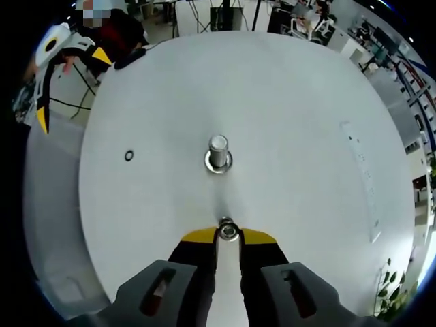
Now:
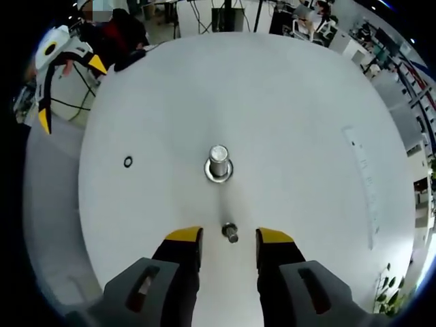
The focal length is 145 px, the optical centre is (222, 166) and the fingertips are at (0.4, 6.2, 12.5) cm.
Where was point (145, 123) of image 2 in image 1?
[145, 118]
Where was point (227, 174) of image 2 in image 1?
[226, 165]
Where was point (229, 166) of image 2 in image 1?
[229, 157]
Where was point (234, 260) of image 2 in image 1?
[229, 258]
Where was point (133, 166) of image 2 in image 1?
[133, 160]
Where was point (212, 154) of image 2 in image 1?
[213, 144]
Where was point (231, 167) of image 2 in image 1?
[230, 158]
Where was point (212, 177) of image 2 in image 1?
[211, 168]
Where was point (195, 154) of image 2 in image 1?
[195, 146]
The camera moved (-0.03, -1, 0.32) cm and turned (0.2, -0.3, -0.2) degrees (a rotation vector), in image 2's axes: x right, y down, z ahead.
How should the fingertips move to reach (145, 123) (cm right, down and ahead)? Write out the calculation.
Same point in image 1: (145, 118)
Lens distortion: too large to triangulate
Depth by eye ≈ 21.5 cm
Right of the camera ≈ -13.2 cm
Down from the camera ≈ -7.4 cm
From the fingertips = (right, down, depth) - fingertips = (-13.2, -7.4, 21.5) - (0.4, 6.2, 12.5) = (-13.6, -13.6, 9.0) cm
Between the fingers? no
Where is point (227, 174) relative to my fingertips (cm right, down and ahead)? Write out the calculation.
Same point in image 1: (226, 165)
Lens distortion: small
Corrected for the turn = (226, 165) rotated by (-0.2, 0.3, 0.2) degrees = (227, 166)
Disparity in y = 166 - 174 = -8 px, too small to triangulate
Depth by eye ≈ 17.5 cm
Right of the camera = (x - centre x) · depth / focal length = (227 - 222) · 17.5 / 145 = 0.6 cm
Down from the camera = (y - centre y) · depth / focal length = (174 - 166) · 17.5 / 145 = 1.0 cm
From the fingertips = (right, down, depth) - fingertips = (0.6, 1.0, 17.5) - (0.4, 6.2, 12.5) = (0.2, -5.2, 5.0) cm
Between the fingers? no
